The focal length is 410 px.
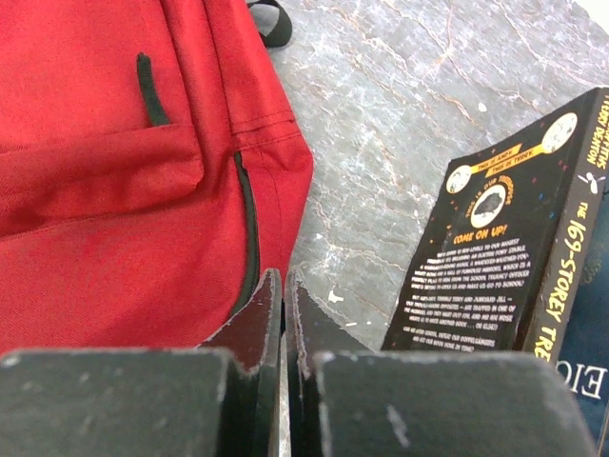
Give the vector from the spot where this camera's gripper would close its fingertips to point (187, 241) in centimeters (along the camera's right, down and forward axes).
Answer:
(-6.8, -0.9, 11.4)

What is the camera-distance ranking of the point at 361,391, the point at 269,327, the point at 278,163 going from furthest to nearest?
1. the point at 278,163
2. the point at 269,327
3. the point at 361,391

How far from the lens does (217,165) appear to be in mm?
275

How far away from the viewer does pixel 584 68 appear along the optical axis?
1.213 feet

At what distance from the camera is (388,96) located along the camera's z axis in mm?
339

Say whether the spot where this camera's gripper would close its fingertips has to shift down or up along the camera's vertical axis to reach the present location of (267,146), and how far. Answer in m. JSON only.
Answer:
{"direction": "up", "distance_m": 0.074}

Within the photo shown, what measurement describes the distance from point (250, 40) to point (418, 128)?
0.487ft

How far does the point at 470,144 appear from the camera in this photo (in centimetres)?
34.0

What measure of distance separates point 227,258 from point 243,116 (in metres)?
0.097

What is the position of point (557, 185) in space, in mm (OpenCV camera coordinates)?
(125, -21, 207)

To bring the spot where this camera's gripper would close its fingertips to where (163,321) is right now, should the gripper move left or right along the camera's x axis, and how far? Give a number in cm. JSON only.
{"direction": "left", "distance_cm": 8.0}

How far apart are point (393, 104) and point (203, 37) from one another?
15.7 centimetres

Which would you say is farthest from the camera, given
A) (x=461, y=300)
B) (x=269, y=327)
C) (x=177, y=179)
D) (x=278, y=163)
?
(x=278, y=163)

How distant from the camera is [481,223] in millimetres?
258

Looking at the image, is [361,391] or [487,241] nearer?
[361,391]

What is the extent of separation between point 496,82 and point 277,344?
0.353m

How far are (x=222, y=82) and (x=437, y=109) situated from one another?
6.96 inches

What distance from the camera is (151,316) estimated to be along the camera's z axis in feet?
0.810

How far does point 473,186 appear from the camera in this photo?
0.957 ft

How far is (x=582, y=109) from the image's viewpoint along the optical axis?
0.215 m

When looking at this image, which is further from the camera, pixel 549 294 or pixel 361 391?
pixel 549 294

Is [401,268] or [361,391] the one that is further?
[401,268]

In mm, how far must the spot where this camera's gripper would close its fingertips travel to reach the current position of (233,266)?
123

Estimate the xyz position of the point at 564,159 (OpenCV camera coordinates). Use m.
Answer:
(0.131, -0.035, 0.210)

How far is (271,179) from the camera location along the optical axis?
0.281 meters

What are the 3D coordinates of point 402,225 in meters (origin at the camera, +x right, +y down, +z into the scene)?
(0.075, -0.003, 0.318)

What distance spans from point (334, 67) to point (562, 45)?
8.27 inches
